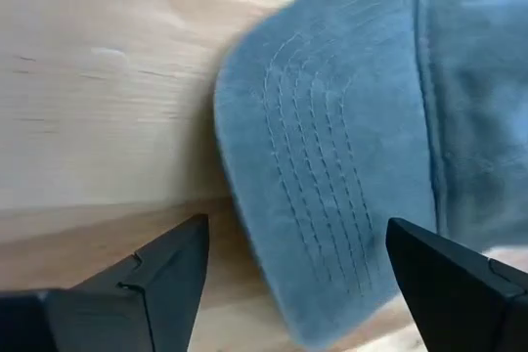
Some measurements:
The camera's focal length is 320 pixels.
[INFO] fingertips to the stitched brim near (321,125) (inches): 1.5
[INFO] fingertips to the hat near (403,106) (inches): 2.3
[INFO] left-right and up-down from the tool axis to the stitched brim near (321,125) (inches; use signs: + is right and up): [0.1, 1.4]
